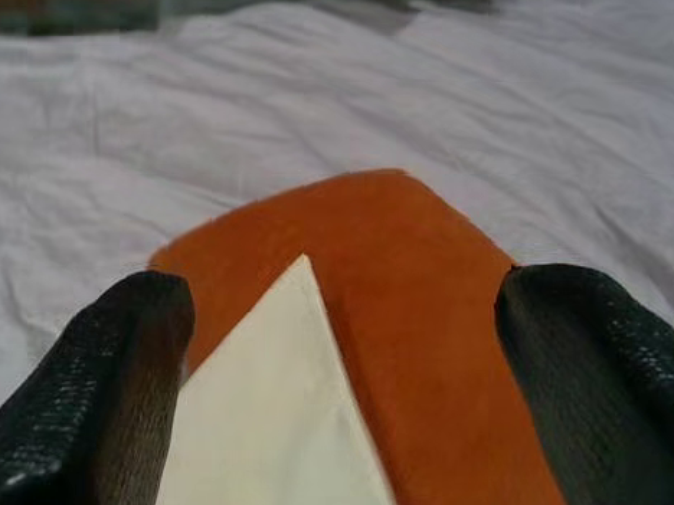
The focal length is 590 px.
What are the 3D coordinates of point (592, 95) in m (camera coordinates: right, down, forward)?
(0.276, -0.170, 0.638)

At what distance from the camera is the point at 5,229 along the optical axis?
522mm

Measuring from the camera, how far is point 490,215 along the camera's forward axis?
1.724 ft

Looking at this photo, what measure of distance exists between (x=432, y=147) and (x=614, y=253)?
208mm

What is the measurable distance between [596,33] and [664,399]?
798mm

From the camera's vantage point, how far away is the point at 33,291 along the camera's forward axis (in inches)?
18.38

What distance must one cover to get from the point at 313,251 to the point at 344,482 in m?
0.158

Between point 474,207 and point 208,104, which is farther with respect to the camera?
point 208,104

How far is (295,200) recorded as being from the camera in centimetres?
43.6

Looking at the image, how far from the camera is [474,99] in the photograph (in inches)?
25.78

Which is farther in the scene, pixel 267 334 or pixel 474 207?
pixel 474 207

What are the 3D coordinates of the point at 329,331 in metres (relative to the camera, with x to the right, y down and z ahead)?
(-0.004, 0.038, 0.277)

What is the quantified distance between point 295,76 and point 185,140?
175 mm

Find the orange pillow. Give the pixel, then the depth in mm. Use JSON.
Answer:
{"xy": [419, 315], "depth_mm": 289}

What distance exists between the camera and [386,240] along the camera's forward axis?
35.0 centimetres

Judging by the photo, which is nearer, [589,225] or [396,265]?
[396,265]

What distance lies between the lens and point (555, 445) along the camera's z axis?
0.279 feet

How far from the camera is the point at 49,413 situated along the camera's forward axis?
0.060 m
